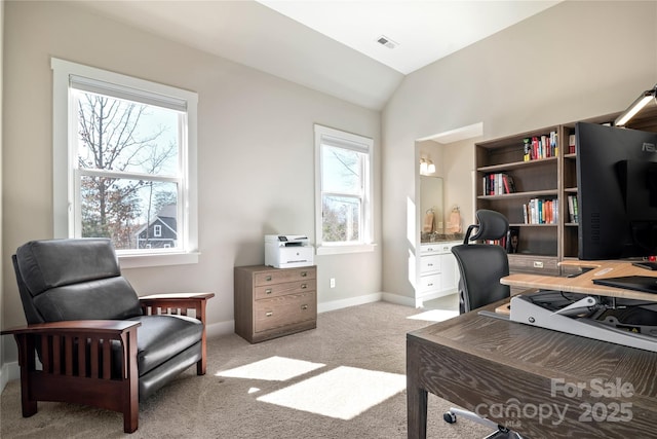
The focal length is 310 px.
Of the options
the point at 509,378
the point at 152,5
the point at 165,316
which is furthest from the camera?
the point at 152,5

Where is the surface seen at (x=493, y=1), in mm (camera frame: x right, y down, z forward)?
(1600, -2114, 3033)

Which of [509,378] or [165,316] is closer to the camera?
[509,378]

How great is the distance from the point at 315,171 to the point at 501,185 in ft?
6.97

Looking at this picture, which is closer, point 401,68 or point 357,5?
point 357,5

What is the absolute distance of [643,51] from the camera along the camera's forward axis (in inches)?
102

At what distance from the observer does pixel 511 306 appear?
3.51 ft

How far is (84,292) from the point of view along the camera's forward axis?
2.05m

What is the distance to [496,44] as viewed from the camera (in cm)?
348

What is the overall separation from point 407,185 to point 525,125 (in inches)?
61.0

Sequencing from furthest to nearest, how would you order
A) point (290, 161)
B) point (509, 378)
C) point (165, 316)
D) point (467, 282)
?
point (290, 161)
point (165, 316)
point (467, 282)
point (509, 378)

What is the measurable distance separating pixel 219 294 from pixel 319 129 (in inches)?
92.0

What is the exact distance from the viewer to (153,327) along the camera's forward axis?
1.99m

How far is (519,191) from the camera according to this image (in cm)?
330

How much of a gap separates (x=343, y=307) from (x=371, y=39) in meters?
3.31

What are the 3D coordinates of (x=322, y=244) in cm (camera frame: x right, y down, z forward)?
(-7, 32, 408)

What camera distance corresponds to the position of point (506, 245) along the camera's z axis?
3.28 m

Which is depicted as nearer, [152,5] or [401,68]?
[152,5]

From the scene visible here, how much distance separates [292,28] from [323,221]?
2238 mm

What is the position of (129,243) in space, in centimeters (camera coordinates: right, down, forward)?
(-177, 21, 279)

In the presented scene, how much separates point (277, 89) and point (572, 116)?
10.0 ft

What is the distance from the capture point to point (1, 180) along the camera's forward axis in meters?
2.20

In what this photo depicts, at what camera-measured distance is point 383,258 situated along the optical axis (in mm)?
4703
